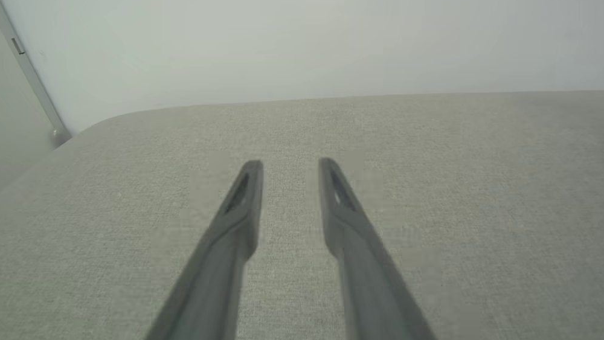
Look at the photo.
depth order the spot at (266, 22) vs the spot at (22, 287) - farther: The spot at (266, 22)
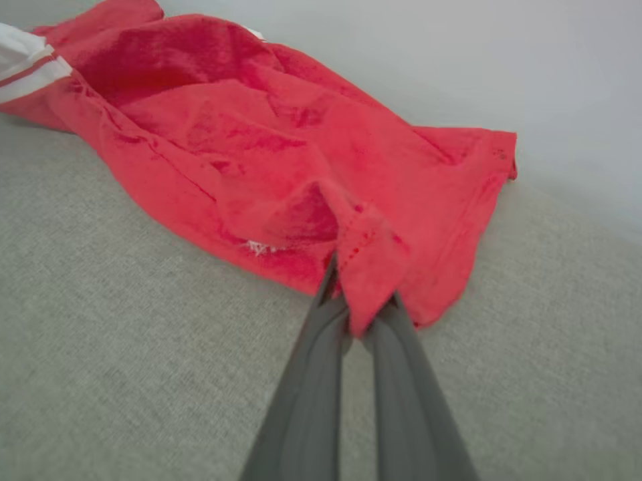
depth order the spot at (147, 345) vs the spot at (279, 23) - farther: The spot at (279, 23)
